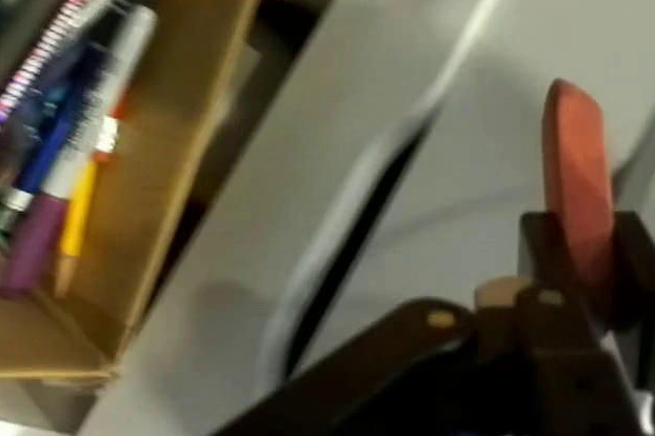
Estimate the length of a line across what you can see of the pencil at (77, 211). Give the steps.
Physical span ≈ 5.7 cm
Opposite edges: (60, 298), (87, 164)
Span in pixels = √((87 − 60)² + (298 − 164)²) = 137 px
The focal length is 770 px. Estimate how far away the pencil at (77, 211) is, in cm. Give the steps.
Distance from the camera = focal length × physical span / span in pixels = 770 × 5.7 / 137 = 32.0 cm
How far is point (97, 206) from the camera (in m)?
0.325
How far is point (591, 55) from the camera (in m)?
0.325
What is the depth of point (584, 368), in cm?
10.1
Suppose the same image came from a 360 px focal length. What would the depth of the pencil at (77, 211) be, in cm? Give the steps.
Distance from the camera = focal length × physical span / span in pixels = 360 × 5.7 / 137 = 15.0 cm
